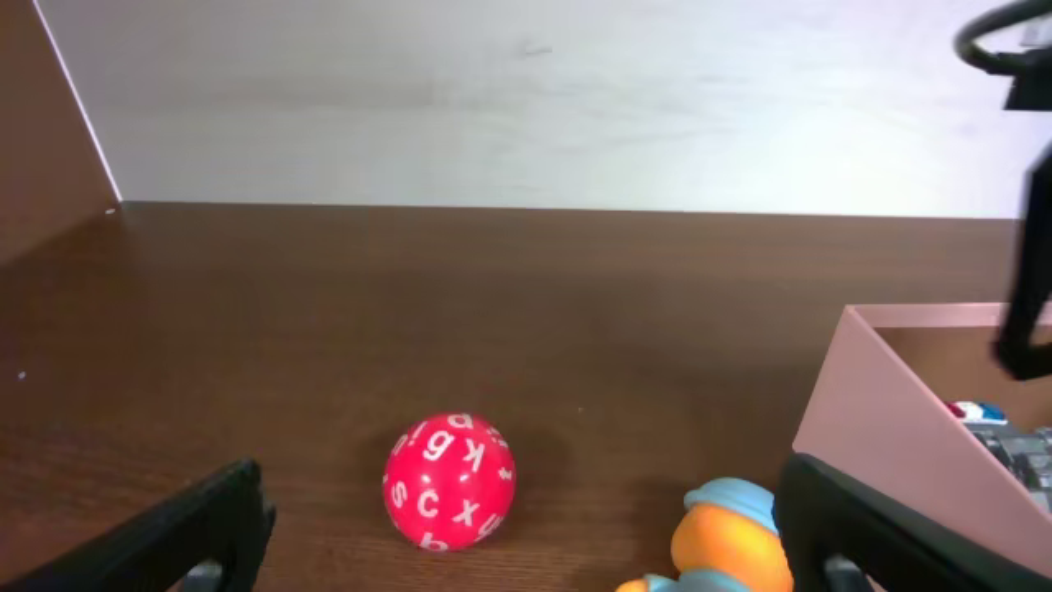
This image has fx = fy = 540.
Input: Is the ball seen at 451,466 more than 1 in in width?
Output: yes
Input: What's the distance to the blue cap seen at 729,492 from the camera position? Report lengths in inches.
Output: 9.3 in
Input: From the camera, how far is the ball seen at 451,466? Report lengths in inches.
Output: 9.4 in
